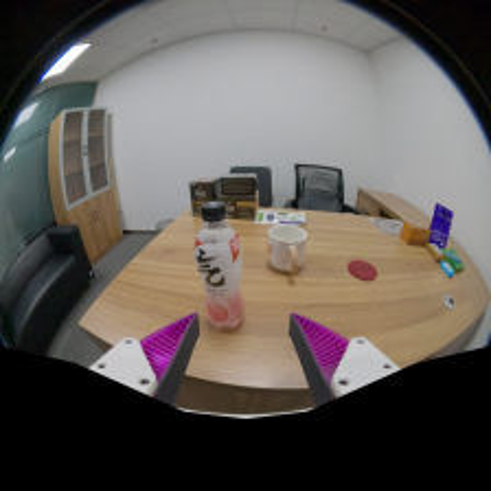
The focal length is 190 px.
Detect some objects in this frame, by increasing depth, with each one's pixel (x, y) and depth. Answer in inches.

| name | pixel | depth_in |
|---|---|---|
| pink plastic bottle | [218, 246] | 9.1 |
| white mug | [286, 248] | 15.9 |
| red round coaster | [362, 270] | 17.1 |
| dark brown box | [231, 183] | 26.5 |
| dark brown box | [202, 189] | 27.8 |
| dark brown box | [237, 207] | 28.1 |
| black office chair | [318, 187] | 52.5 |
| black office chair | [264, 174] | 62.0 |

